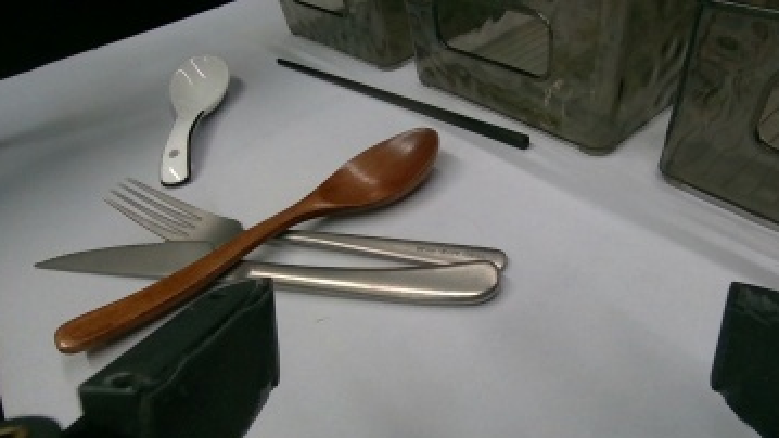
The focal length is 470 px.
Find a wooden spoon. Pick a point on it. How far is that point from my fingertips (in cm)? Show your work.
Where the fingertips would meet: pixel (484, 287), depth ≈ 11.2 cm
Wooden spoon: pixel (291, 217), depth ≈ 21.3 cm
Forward = object depth - fingertip depth = 21.3 - 11.2 = 10.1 cm
Right of the fingertips ≈ -7.9 cm
Down from the fingertips ≈ -2.6 cm
Total distance = sqrt(forward^2 + right^2 + down^2) = sqrt(10.1^2 + (-7.9)^2 + (-2.6)^2) = 13.1 cm
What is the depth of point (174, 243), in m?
0.22
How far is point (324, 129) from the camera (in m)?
0.29
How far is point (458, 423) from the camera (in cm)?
14.9
